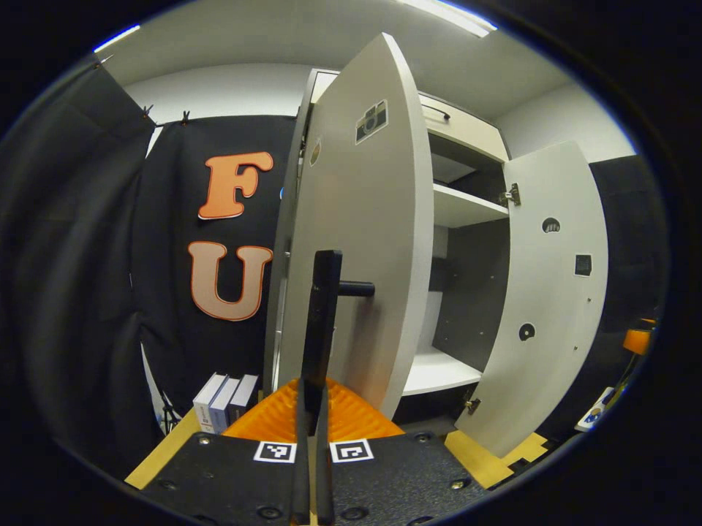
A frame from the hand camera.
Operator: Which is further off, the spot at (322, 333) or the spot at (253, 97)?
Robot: The spot at (253, 97) sits farther back.
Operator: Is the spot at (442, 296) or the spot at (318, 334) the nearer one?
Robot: The spot at (318, 334), I think.
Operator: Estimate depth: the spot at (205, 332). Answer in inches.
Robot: It's about 25.3 inches away.
